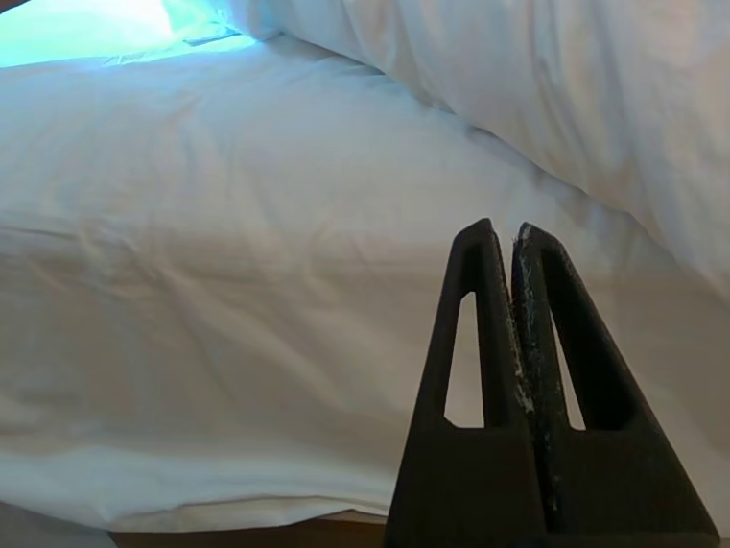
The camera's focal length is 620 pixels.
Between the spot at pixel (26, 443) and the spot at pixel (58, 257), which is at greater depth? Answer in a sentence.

Comparing the spot at pixel (26, 443) with the spot at pixel (58, 257), the object at greater depth is the spot at pixel (26, 443).

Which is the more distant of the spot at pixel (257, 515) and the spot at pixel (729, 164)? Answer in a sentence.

Looking at the spot at pixel (257, 515) and the spot at pixel (729, 164), the one further back is the spot at pixel (257, 515).

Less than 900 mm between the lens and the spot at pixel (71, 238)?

Yes.

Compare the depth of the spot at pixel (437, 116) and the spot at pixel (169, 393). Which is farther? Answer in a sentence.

Of the spot at pixel (437, 116) and the spot at pixel (169, 393), the one farther from the camera is the spot at pixel (169, 393).

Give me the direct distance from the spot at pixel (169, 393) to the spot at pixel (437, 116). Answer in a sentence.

As the crow flies, the spot at pixel (169, 393) to the spot at pixel (437, 116) is 282 mm.

